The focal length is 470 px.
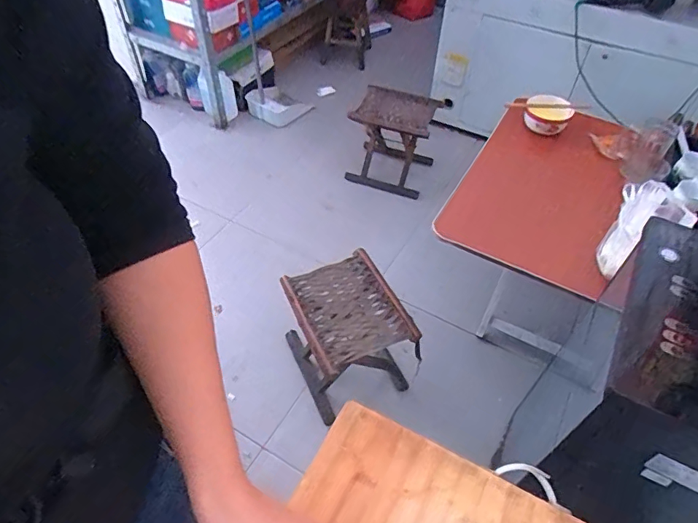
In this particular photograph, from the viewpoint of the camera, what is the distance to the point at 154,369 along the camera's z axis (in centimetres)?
33.3

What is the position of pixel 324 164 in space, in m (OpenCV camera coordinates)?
(-0.103, -0.418, 2.036)

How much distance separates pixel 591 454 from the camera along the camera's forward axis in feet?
2.10

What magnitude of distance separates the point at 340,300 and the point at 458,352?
492mm

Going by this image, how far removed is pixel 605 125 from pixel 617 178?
21.4 centimetres

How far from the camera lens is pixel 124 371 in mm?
331

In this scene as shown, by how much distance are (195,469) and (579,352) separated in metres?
1.26

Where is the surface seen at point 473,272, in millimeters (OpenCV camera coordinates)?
(431, 36, 1639)

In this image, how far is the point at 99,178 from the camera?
30.1 centimetres

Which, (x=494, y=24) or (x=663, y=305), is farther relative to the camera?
(x=494, y=24)

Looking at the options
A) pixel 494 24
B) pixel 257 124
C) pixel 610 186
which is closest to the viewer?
pixel 610 186

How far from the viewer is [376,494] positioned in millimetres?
433

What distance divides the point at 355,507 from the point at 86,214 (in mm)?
330

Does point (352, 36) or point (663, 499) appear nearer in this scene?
point (663, 499)

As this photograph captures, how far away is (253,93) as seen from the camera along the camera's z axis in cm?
207.2

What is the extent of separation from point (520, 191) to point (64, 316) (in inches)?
55.78

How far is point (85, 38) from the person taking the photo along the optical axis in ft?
0.83

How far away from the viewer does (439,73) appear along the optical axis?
201.0cm

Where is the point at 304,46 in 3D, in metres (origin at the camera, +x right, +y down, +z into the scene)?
(-0.211, -1.022, 2.260)

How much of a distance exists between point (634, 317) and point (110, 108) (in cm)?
84.0

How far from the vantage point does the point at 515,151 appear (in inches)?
56.27

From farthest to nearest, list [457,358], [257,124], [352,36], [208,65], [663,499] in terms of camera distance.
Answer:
[352,36]
[257,124]
[208,65]
[457,358]
[663,499]

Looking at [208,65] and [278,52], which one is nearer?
[208,65]
